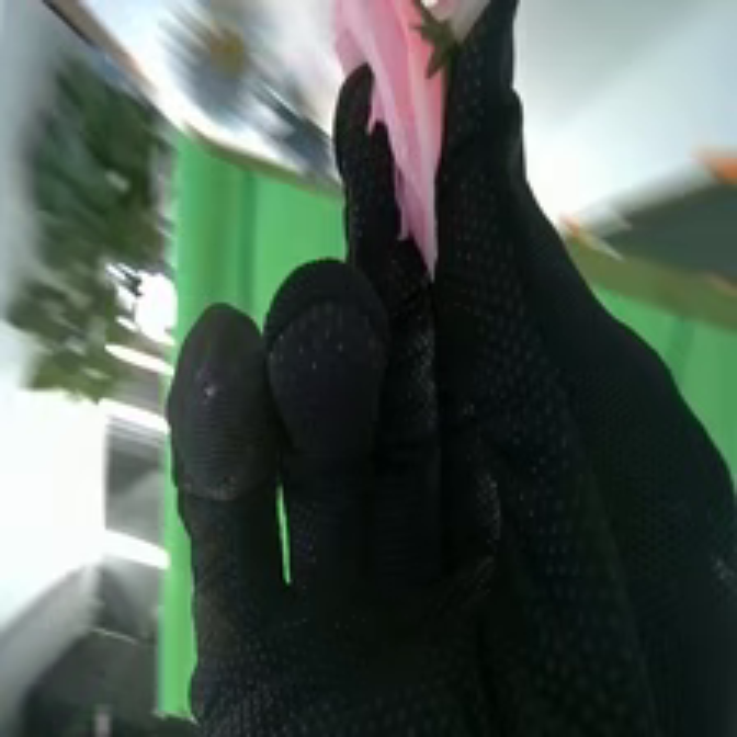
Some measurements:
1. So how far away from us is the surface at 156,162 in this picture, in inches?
Approximately 105.8 inches.
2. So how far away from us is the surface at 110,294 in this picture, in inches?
Approximately 104.3 inches.
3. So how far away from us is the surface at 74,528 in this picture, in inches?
Approximately 118.3 inches.
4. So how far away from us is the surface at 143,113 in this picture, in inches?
Approximately 100.9 inches.
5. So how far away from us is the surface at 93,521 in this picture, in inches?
Approximately 125.4 inches.
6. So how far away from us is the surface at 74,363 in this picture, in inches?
Approximately 100.6 inches.
